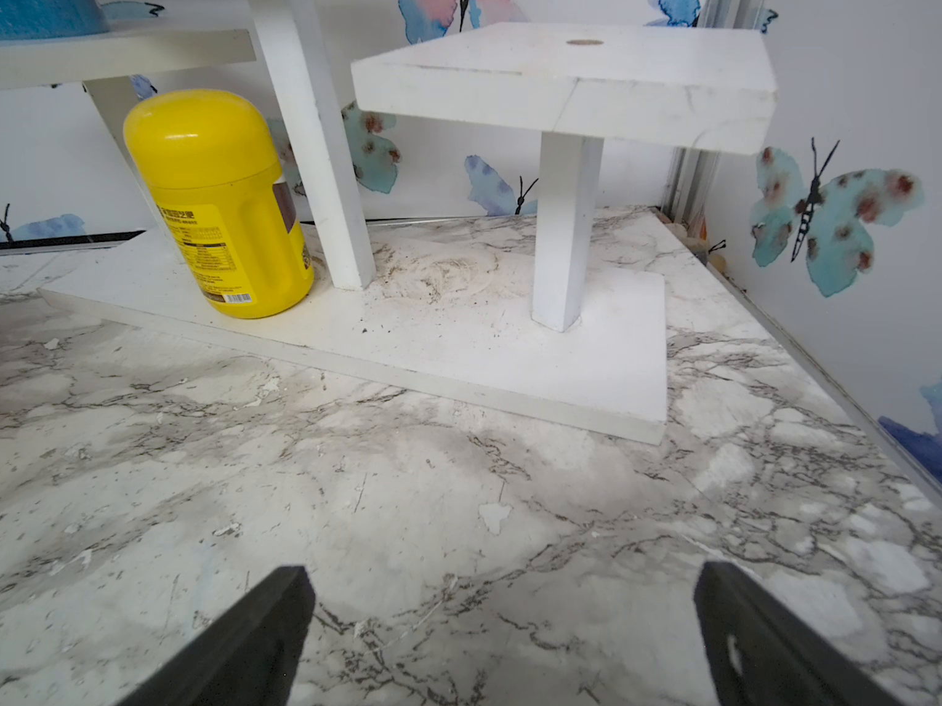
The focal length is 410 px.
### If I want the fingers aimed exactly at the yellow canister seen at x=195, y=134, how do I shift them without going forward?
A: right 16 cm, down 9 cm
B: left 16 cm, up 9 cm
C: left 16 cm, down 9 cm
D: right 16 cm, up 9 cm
B

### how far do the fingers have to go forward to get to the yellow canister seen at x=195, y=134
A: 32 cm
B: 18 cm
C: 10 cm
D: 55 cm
B

